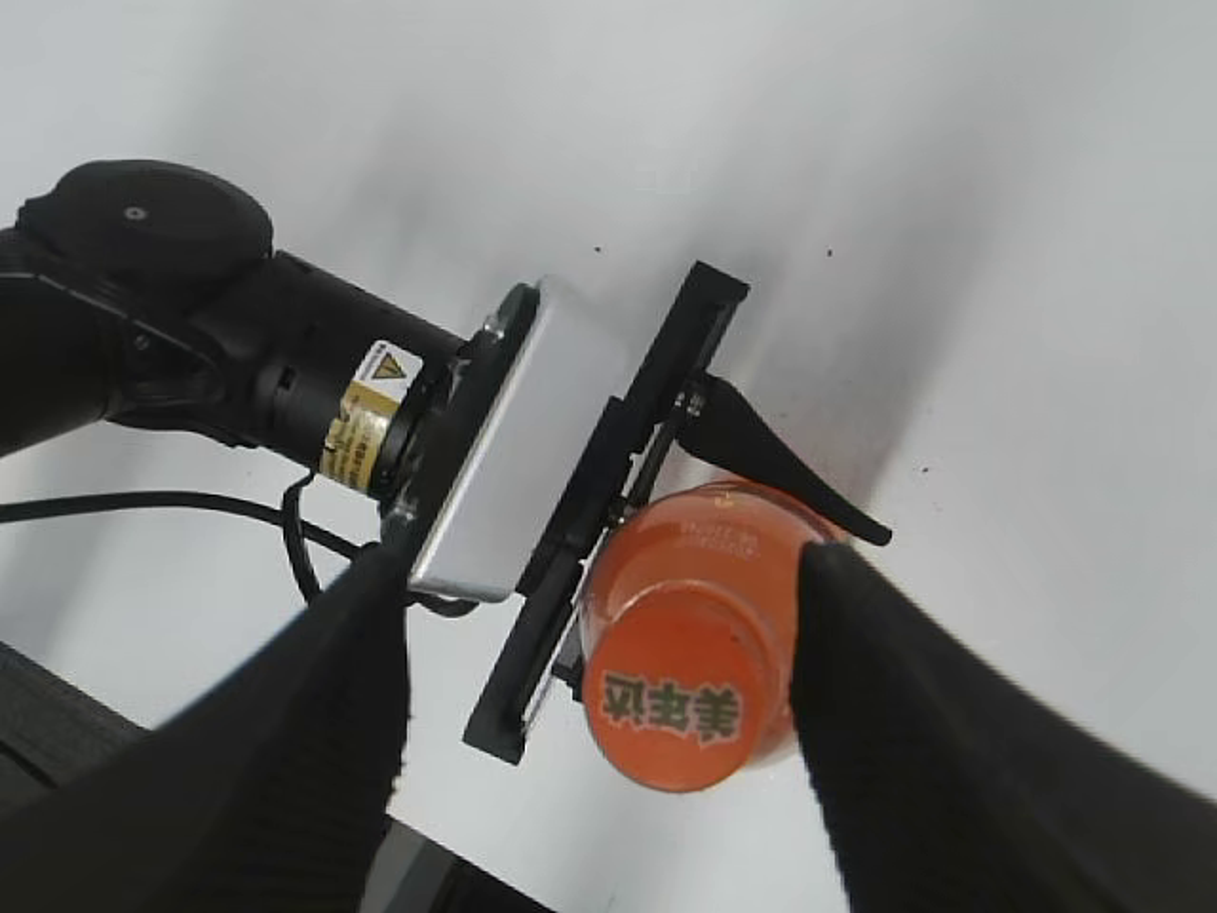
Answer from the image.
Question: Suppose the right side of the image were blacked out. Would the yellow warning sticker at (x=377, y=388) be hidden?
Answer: no

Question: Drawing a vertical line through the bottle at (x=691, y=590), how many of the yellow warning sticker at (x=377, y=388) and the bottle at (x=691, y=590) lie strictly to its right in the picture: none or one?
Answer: none

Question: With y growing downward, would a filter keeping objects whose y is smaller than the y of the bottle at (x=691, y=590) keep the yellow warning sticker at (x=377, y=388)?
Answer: yes

